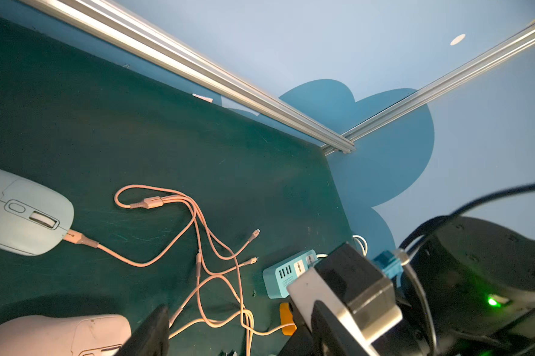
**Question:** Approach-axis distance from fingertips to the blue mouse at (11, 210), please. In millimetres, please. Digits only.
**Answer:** 82

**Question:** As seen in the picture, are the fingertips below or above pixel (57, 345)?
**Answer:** above

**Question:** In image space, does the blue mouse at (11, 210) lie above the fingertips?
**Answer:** yes

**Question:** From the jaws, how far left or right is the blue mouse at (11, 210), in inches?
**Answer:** left: 7.6

